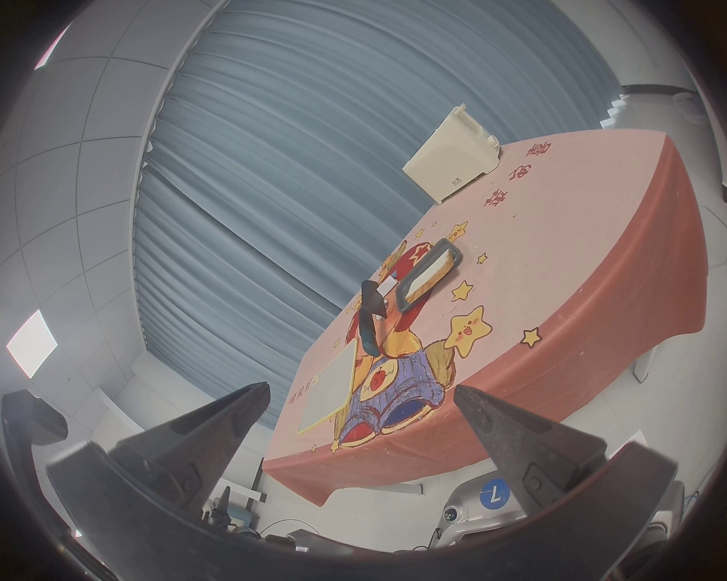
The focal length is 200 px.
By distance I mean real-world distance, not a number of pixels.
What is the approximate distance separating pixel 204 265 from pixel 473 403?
1.869 m

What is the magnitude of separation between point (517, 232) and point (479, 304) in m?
0.117

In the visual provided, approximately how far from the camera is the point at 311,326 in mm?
1542

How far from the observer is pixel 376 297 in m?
0.478

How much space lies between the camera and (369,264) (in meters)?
1.263

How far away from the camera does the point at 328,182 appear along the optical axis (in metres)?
1.027

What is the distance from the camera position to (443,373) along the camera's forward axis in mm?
205

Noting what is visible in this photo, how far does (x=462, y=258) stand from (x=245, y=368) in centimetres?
241.9

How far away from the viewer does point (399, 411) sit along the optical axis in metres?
0.223

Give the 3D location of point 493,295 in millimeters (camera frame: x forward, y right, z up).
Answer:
(207, 153, -6)

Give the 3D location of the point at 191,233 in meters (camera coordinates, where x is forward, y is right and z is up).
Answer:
(1.203, -1.356, 0.451)

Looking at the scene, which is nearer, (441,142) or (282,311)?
(441,142)

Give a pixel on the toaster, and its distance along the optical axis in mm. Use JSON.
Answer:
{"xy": [453, 155], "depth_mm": 389}

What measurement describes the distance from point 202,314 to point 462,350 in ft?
7.270

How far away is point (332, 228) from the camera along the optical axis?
115.9 centimetres

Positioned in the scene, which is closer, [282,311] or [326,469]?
[326,469]

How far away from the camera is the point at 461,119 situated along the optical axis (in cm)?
33.0

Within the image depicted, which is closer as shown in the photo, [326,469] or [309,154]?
[326,469]
